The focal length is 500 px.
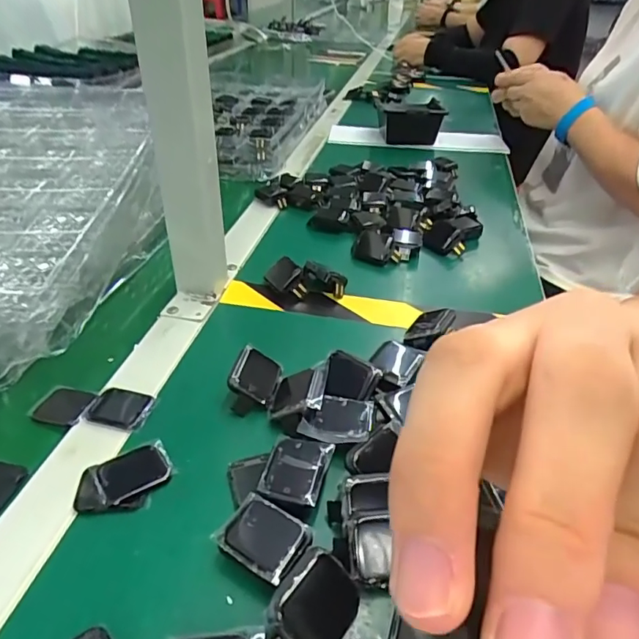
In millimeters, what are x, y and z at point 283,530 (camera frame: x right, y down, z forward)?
(-19, 113, 268)

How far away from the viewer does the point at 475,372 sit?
95mm

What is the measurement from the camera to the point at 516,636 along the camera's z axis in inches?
3.00

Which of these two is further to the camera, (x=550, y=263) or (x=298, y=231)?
(x=550, y=263)

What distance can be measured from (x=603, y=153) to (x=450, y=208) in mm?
250

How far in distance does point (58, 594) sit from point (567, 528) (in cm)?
26.9

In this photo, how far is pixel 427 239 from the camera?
567 mm

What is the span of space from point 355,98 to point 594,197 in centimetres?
55.7

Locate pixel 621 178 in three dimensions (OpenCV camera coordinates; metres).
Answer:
(0.400, -0.187, 0.667)

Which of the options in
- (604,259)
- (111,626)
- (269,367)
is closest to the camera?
(111,626)

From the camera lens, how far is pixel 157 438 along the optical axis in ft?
1.085

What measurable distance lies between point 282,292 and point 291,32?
5.547 ft

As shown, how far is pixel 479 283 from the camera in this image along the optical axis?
2.063 feet

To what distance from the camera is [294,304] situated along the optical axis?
46.8 cm

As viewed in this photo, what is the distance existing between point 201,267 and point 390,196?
292 millimetres

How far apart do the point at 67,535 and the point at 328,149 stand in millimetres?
713

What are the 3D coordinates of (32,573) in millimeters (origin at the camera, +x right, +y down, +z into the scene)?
(-150, 133, 263)

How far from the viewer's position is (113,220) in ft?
1.348

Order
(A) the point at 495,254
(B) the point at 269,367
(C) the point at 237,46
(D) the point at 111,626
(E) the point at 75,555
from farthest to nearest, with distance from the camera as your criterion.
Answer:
(C) the point at 237,46 > (A) the point at 495,254 > (B) the point at 269,367 > (E) the point at 75,555 > (D) the point at 111,626

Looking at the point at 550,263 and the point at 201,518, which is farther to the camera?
the point at 550,263

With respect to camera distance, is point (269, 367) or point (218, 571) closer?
point (218, 571)

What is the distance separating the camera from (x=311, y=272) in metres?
0.492

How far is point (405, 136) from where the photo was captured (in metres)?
0.885
